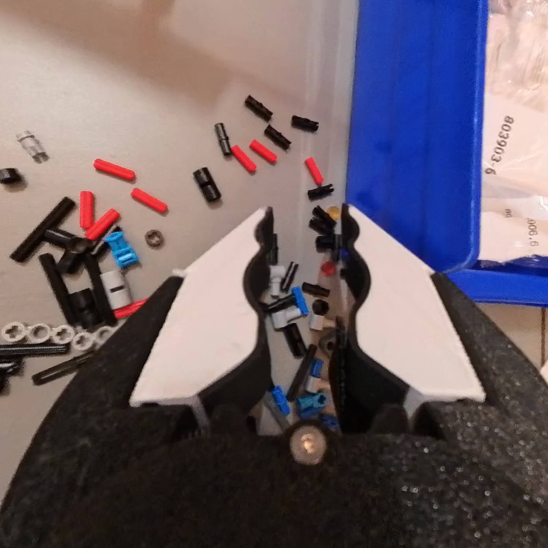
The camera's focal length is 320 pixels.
Operator: What's the distance to the point at x=331, y=428 from the camera position? I need it in inches. Format: JSON
Robot: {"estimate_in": 7.3}
Operator: What's the distance to the point at x=199, y=121 from the camera position? I need it in inches. Format: JSON
Robot: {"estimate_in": 6.4}
Operator: What's the distance to the point at x=96, y=334 from the camera position? I need it in inches. Format: JSON
Robot: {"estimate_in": 5.9}
Operator: What's the distance to the point at x=131, y=206 from the camera position? I need it in inches. Format: JSON
Robot: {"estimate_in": 6.1}
Operator: What's the distance to the point at x=273, y=313 from the camera position? I need it in inches. Format: JSON
Robot: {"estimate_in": 6.8}
Operator: What's the distance to the point at x=422, y=199 from the camera position? I need it in inches. Format: JSON
Robot: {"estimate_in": 4.6}
